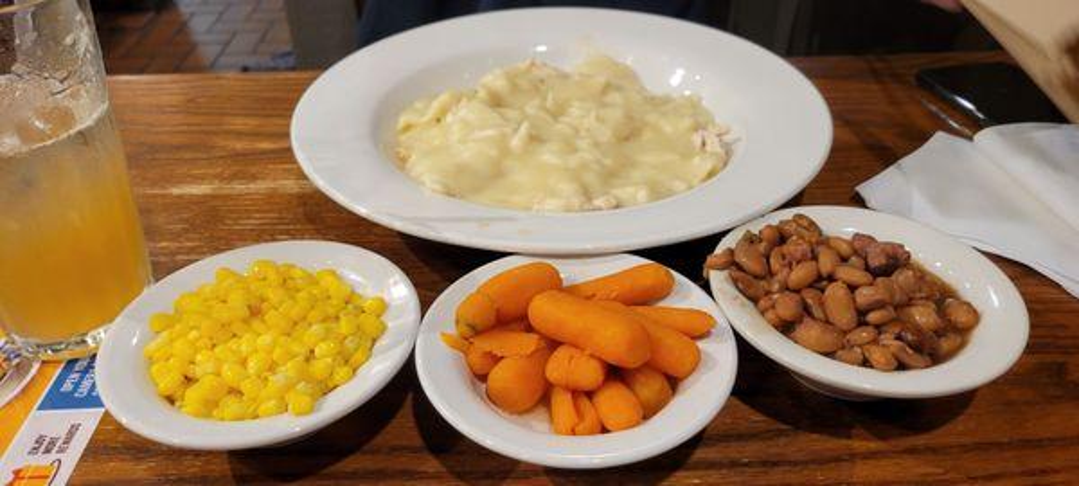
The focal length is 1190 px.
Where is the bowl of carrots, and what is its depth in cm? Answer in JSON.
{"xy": [578, 359], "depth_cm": 46.1}
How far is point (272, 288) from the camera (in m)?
0.50
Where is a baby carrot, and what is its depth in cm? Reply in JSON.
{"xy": [590, 328], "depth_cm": 46.2}
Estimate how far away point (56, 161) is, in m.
0.49
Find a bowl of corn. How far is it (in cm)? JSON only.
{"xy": [259, 346], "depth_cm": 47.7}
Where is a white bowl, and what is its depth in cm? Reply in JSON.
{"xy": [252, 432], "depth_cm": 44.0}
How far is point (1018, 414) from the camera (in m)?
0.49
